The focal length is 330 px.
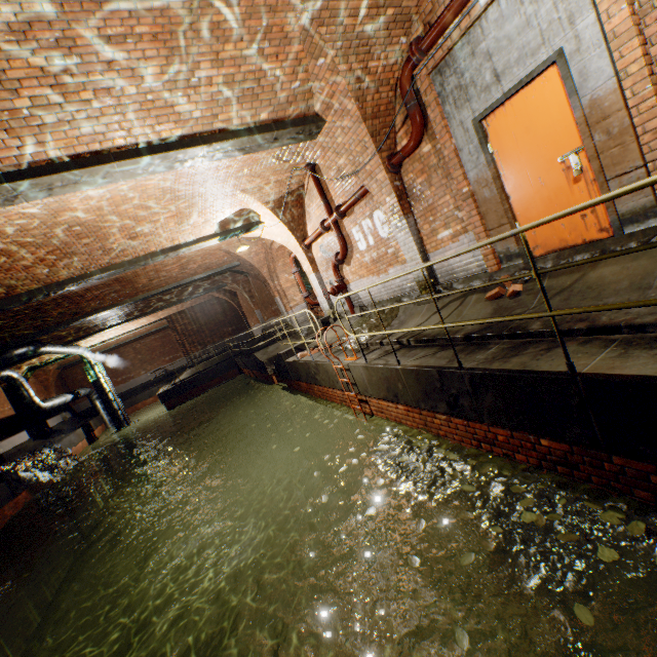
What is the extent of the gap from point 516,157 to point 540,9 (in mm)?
1491

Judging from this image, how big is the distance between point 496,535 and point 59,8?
7860 millimetres

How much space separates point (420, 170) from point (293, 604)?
33.8 feet

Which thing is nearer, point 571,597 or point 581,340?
point 581,340

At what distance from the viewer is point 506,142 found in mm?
4535

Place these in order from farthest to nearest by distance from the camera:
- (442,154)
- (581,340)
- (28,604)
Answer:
(28,604) > (442,154) > (581,340)

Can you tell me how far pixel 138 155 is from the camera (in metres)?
4.68

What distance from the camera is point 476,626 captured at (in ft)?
18.0

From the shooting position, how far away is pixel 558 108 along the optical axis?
3.90 metres

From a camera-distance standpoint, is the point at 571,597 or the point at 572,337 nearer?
the point at 572,337

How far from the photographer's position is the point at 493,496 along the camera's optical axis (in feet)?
14.6

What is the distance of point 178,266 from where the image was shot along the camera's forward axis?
12.8 meters

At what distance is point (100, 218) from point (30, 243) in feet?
4.61

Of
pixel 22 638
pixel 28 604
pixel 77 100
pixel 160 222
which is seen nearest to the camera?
pixel 77 100

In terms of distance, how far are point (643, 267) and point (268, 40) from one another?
17.1 feet

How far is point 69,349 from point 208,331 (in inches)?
321

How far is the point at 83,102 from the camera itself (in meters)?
3.81

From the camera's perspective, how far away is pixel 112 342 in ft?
82.0

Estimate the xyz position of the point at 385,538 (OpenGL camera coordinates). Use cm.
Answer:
(139, -514, -804)

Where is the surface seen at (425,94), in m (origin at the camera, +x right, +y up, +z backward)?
(1.52, 3.65, -5.14)

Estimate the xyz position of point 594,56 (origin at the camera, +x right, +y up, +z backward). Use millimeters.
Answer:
(2803, 2857, -3457)

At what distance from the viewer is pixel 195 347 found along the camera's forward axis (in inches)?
915

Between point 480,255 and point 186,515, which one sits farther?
point 186,515
